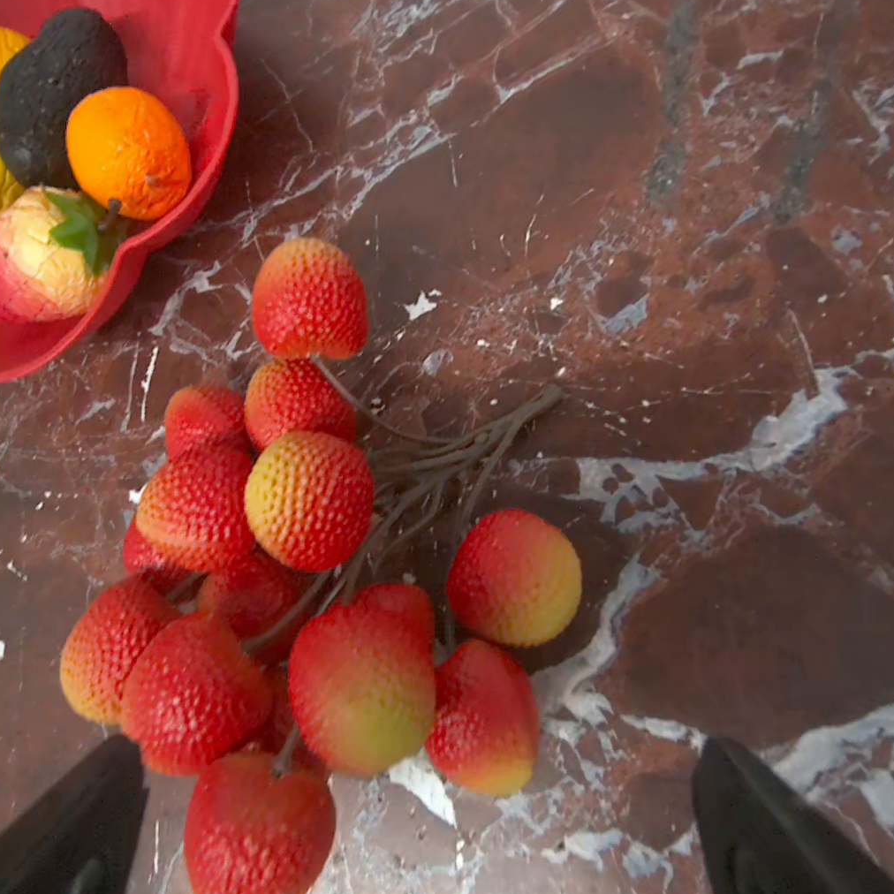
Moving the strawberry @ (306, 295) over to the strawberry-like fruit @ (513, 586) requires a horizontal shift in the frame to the right.
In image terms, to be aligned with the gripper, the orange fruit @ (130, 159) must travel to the right.
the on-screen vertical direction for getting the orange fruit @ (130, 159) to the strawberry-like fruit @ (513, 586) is down
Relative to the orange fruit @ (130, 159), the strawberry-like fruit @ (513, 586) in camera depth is closer.
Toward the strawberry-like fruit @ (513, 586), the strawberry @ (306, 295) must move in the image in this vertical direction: down.
